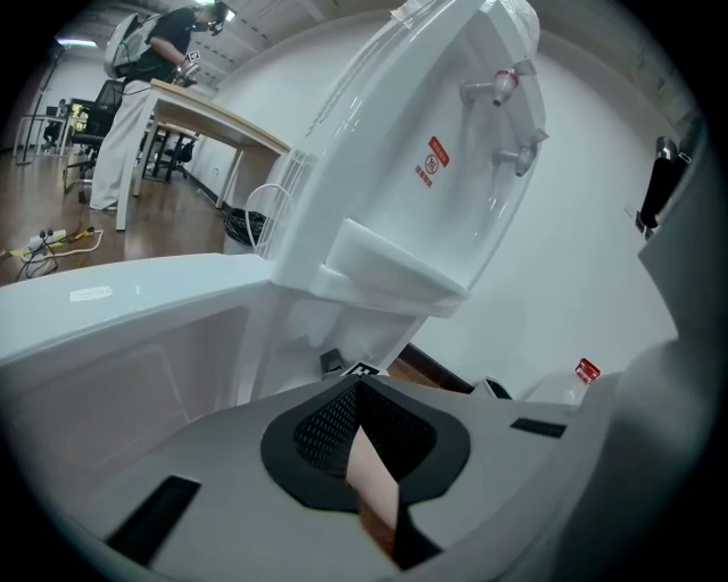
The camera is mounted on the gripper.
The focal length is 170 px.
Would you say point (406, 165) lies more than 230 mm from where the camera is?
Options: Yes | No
No
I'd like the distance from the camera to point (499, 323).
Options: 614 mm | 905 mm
614 mm
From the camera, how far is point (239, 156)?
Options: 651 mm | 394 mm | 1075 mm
1075 mm
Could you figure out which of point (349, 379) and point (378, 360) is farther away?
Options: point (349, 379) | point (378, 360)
point (378, 360)
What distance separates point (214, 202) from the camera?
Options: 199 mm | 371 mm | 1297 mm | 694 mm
1297 mm
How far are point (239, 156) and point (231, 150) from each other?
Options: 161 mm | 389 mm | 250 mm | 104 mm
161 mm
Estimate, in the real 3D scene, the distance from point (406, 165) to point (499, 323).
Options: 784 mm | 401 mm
784 mm
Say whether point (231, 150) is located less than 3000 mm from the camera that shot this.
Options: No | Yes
Yes
